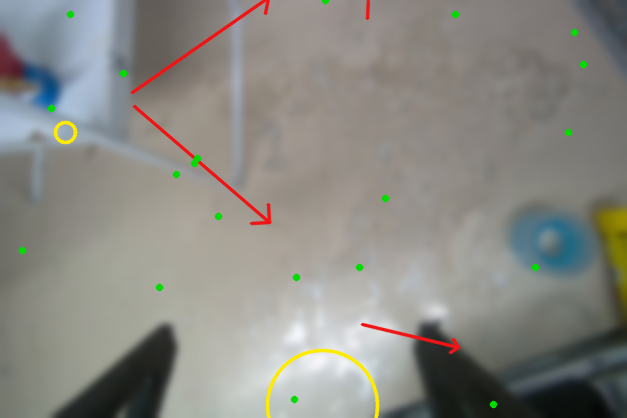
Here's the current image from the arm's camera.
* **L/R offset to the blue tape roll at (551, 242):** Right: 21.7 centimetres
